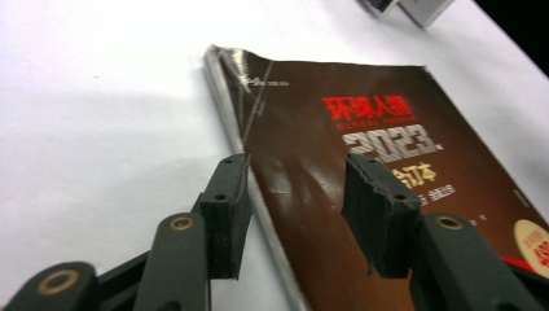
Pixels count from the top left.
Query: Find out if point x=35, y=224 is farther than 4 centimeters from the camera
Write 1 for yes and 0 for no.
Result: 1
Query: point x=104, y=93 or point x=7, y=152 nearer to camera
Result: Point x=7, y=152.
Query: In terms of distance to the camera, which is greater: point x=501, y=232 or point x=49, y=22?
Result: Point x=501, y=232.
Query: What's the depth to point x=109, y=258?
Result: 9.3 centimeters.
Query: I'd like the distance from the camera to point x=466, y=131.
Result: 22.6 centimeters.
